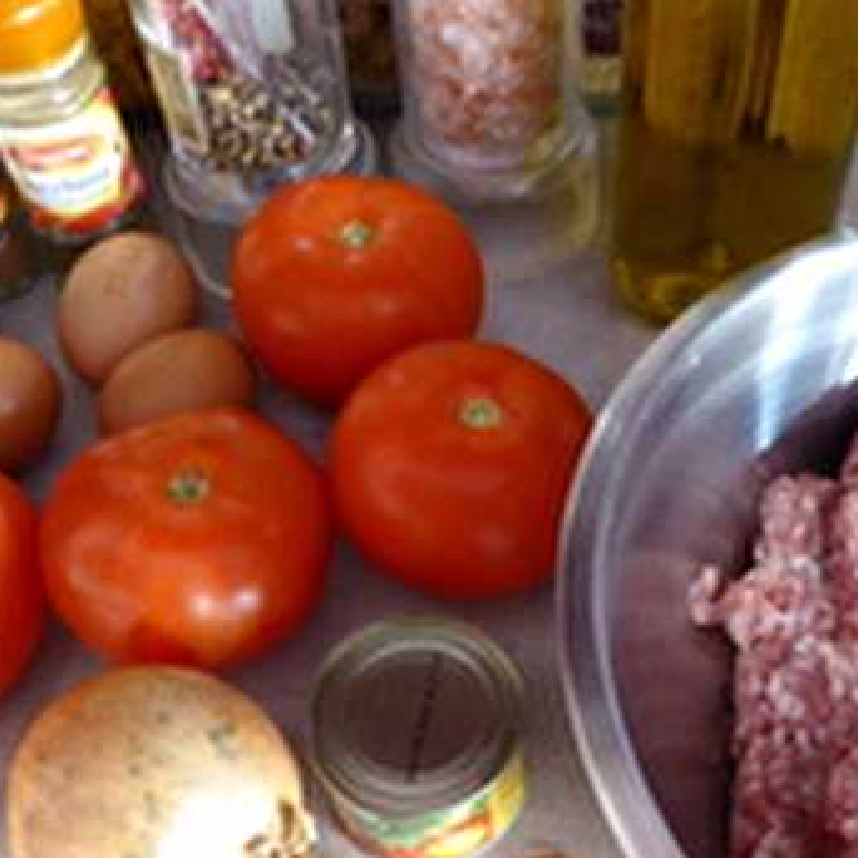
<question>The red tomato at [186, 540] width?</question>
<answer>It measures about 7.7 centimetres.</answer>
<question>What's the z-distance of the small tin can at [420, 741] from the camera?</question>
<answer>Approximately 50.9 centimetres.</answer>
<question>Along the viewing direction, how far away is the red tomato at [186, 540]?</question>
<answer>Close to 50.7 centimetres.</answer>
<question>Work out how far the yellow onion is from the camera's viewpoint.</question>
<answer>Roughly 46.5 centimetres.</answer>
